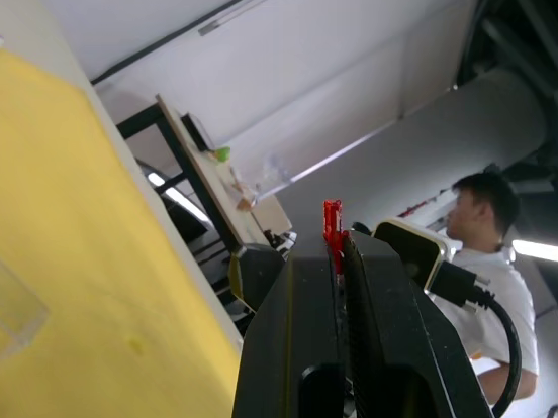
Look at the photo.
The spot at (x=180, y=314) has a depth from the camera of 519mm.
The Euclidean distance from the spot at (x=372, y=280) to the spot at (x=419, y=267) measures 176mm.
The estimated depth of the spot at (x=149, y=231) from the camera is 600mm.
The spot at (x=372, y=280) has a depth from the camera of 71mm.
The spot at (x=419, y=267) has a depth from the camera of 233mm.
